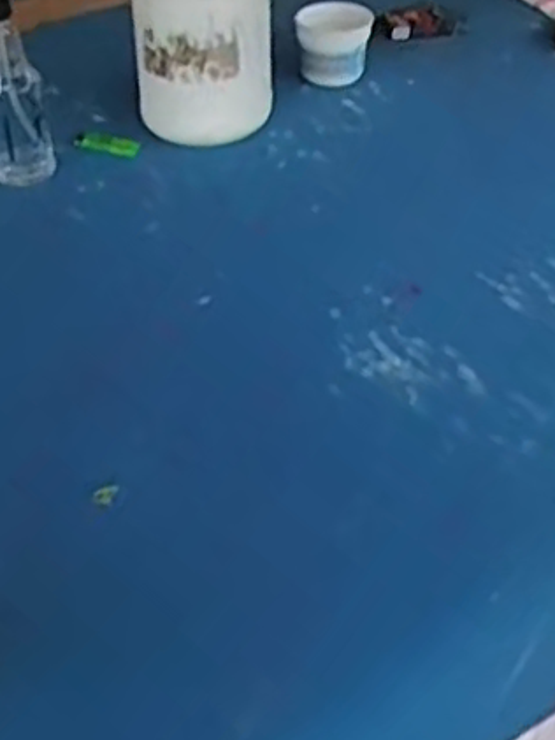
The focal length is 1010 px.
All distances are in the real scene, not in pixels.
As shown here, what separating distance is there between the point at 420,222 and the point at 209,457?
374 millimetres

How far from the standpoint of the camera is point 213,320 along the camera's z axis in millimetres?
889

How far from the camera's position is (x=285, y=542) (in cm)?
72.2

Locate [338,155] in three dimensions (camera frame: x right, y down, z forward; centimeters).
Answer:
(6.7, -23.7, 110.8)

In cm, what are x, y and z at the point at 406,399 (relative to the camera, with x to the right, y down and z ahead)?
(10.2, 2.2, 82.4)

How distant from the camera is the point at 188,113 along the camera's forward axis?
1.091 metres

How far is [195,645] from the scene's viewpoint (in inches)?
26.69

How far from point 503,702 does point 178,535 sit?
23.8cm

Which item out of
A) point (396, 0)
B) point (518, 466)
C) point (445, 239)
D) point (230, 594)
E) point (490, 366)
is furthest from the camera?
point (396, 0)

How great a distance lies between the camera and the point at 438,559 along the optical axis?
715 mm

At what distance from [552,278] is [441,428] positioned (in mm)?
223

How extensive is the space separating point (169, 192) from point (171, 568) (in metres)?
0.474

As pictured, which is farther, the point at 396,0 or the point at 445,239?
the point at 396,0

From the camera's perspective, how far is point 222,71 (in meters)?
1.056

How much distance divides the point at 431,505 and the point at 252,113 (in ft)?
1.829

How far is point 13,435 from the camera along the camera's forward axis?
87.2 cm

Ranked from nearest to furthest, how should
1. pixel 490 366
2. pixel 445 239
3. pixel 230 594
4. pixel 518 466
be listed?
pixel 230 594
pixel 518 466
pixel 490 366
pixel 445 239

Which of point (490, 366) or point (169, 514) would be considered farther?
point (490, 366)

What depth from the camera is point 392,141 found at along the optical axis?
1.129m

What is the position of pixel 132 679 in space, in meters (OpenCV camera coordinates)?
(-0.094, 0.197, 0.663)

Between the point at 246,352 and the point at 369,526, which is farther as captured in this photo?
the point at 246,352

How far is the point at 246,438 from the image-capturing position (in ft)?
2.545

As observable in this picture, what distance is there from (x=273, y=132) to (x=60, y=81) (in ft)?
1.006
